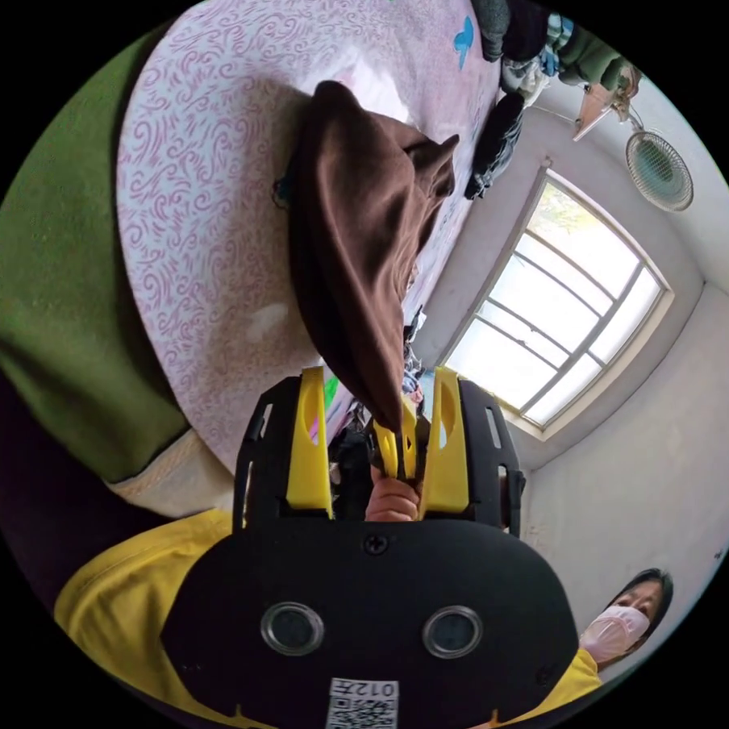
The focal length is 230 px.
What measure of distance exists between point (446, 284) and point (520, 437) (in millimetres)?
2518

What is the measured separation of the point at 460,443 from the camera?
0.249 ft

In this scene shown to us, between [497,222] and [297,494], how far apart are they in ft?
7.770

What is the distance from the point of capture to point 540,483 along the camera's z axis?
2.775m

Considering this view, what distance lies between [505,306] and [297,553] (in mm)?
2742

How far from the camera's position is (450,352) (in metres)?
2.716

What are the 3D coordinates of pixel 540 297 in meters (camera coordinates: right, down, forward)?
(1.869, -0.726, 1.922)

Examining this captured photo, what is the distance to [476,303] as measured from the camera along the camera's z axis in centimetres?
219.6

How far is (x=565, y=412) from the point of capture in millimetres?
2508

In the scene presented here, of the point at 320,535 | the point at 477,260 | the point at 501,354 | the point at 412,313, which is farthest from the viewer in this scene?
the point at 501,354

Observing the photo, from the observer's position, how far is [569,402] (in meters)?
2.447

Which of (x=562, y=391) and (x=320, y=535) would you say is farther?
(x=562, y=391)

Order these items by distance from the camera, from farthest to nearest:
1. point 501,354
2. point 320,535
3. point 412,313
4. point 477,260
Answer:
point 501,354 → point 477,260 → point 412,313 → point 320,535

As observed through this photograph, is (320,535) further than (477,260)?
No

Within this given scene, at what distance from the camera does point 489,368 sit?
2761 millimetres

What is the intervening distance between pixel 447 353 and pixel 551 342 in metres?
1.308

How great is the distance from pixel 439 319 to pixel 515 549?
8.657ft

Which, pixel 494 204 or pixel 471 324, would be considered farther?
pixel 471 324

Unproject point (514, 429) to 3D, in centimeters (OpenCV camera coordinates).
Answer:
(217.5, 92.2, 276.1)

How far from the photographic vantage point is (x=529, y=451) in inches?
115.26

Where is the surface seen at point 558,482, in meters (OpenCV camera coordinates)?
(3.014, 1.806, 2.417)

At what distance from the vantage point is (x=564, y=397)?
2.443 metres

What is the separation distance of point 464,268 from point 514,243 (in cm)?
55.1
